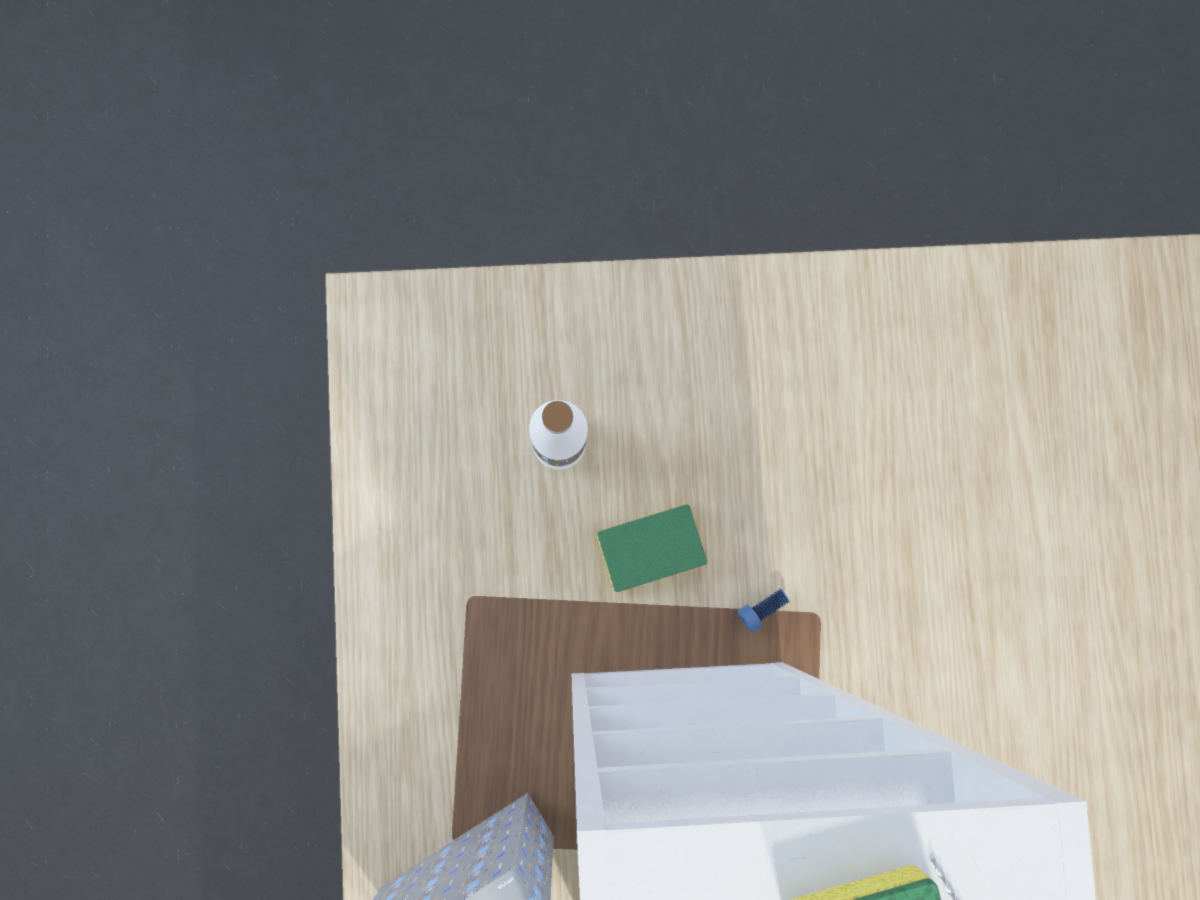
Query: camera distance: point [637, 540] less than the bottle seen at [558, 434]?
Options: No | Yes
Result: No
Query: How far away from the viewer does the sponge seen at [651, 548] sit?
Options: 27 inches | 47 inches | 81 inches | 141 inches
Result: 47 inches
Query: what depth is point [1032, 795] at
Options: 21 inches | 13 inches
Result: 21 inches
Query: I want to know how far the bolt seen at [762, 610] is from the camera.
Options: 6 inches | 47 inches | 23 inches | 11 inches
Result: 47 inches
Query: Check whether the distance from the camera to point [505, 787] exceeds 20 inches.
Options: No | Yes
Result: Yes
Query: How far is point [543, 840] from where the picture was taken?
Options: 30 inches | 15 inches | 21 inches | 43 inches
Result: 43 inches
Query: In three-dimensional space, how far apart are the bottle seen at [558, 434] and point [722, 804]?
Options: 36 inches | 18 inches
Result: 18 inches
